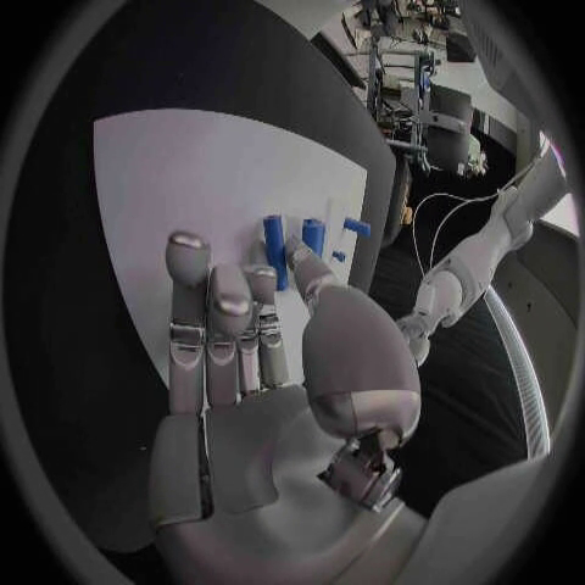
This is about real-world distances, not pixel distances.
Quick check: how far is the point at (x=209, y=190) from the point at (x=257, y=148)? The distance is about 2.0 inches.
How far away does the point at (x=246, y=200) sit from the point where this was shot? About 4.8 inches.
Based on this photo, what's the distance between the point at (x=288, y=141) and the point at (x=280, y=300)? About 5.6 inches.
